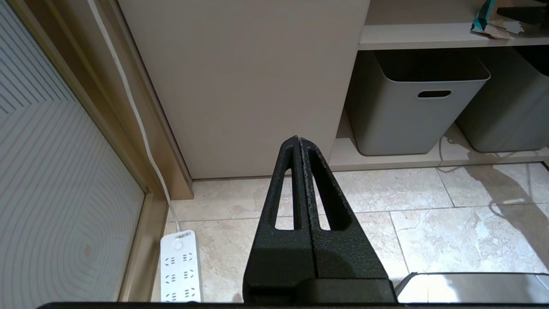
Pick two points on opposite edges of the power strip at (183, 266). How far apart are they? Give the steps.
Real span ≈ 9.5 cm
Edges: (161, 266), (199, 266)
Span in the image = 199 - 161 = 38 px
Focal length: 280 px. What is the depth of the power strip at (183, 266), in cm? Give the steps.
Distance = focal length · real span / span in the image = 280 · 9.5 / 38 = 70.0 cm
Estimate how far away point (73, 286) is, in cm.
43.0
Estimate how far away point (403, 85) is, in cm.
63.5
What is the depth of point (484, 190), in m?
0.837
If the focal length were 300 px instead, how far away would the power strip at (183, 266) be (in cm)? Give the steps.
Distance = focal length · real span / span in the image = 300 · 9.5 / 38 = 75.0 cm
